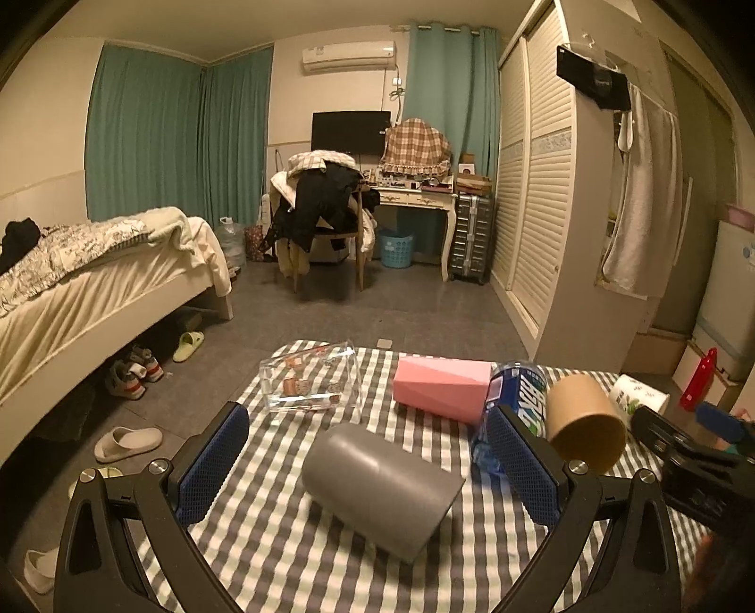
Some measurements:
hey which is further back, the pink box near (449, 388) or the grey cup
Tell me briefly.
I'd go with the pink box.
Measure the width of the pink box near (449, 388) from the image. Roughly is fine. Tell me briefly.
Around 6 centimetres, I'd say.
